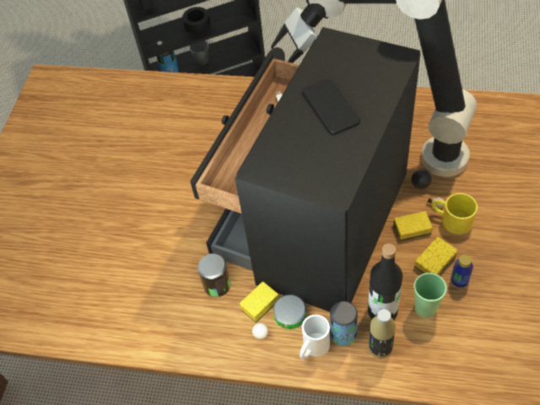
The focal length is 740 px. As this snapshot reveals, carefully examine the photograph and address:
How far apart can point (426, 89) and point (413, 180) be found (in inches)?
15.47

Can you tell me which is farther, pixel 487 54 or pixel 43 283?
pixel 487 54

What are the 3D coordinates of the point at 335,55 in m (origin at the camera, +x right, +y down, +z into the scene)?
(0.157, -0.353, 1.763)

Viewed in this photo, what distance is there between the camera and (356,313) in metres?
1.75

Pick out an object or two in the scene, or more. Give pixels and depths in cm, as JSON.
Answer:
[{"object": "sponge", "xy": [413, 225], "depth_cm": 199.0}, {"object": "cup", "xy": [430, 291], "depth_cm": 186.0}]

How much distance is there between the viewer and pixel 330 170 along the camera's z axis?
1.56 metres

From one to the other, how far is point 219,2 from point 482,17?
1333 mm

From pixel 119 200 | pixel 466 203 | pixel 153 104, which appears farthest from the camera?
pixel 153 104

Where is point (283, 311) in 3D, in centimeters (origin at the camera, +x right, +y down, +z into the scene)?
(3.3, 27.7, 186.6)

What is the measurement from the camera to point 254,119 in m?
1.90

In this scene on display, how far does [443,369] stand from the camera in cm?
178.3

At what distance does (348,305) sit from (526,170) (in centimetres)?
72.5

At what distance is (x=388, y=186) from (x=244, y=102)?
1.400ft

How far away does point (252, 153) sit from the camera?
1.61 m

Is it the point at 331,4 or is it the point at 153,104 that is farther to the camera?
the point at 153,104

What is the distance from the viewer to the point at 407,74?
1.71 meters

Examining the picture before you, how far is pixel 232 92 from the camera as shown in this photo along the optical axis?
2371 millimetres

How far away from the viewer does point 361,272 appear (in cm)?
191.0
